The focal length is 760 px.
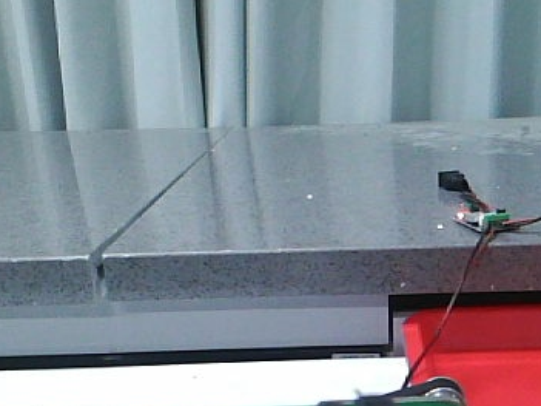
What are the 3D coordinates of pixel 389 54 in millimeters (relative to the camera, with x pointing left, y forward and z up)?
(-184, 1180, 229)

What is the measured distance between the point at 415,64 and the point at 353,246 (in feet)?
2.29

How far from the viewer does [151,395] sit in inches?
22.54

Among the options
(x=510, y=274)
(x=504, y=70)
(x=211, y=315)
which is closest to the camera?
(x=510, y=274)

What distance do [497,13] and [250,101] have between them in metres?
0.40

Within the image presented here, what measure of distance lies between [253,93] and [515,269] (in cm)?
70.9

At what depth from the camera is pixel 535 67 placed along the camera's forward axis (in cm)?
118.8

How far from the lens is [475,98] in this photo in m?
1.19

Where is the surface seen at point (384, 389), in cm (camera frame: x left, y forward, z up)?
(-8.4, 54.9, -13.8)

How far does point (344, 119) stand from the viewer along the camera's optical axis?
4.051 ft

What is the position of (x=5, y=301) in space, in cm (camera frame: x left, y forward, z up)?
(20.3, 60.8, -7.7)

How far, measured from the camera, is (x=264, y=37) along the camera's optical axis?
46.56 inches

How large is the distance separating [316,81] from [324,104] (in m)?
0.04

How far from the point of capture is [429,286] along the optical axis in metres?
0.57

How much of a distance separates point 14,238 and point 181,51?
0.60 m

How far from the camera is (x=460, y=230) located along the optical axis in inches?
23.43

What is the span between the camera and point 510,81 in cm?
118.9

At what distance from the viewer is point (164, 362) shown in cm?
62.7

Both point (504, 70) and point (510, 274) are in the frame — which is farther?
point (504, 70)

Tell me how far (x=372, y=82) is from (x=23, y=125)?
1.851 ft

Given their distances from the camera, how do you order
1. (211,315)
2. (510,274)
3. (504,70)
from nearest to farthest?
(510,274) < (211,315) < (504,70)

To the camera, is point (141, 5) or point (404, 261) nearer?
point (404, 261)

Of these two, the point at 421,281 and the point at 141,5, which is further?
the point at 141,5
